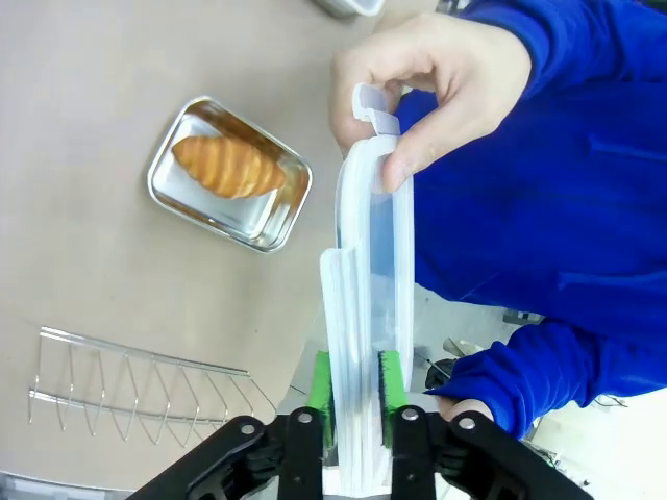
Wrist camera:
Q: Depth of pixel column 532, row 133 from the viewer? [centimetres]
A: 36.5 cm
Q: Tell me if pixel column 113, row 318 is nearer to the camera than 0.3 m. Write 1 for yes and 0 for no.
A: 0
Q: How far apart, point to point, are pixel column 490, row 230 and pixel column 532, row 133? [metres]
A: 0.127 m
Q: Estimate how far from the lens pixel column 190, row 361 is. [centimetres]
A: 46.6 cm
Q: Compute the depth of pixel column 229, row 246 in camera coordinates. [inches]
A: 18.7 in
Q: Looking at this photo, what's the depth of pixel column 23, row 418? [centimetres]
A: 32.4 cm
